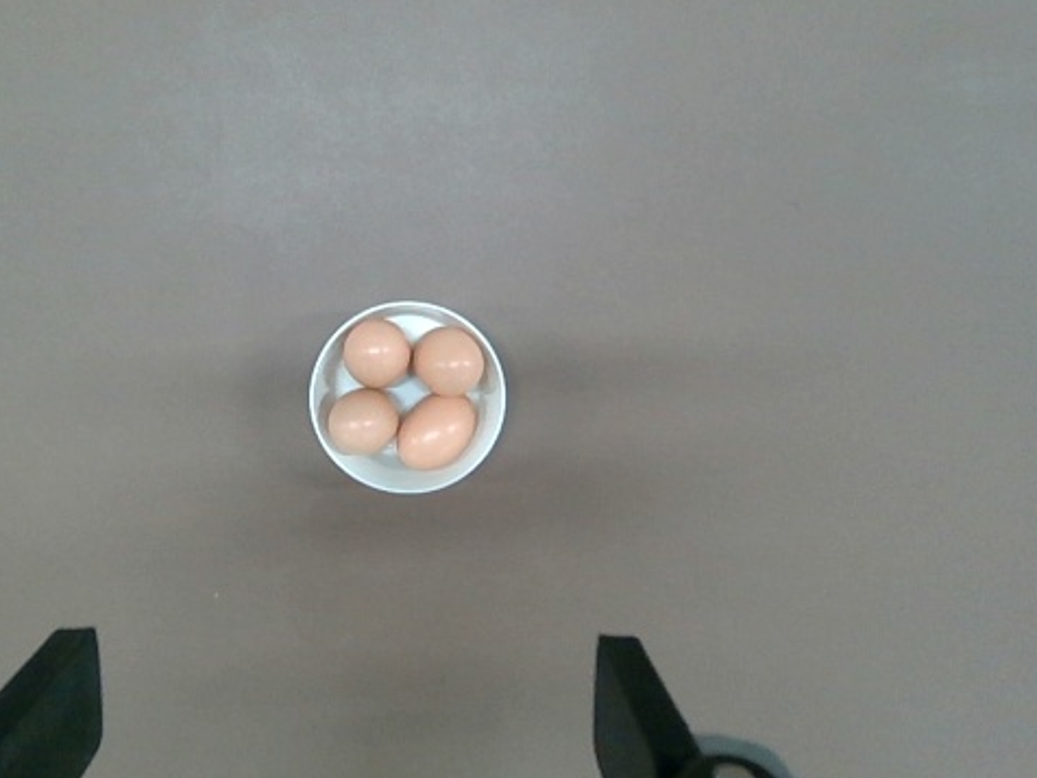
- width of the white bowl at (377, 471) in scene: 12.0 cm
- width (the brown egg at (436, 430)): 4.4 cm
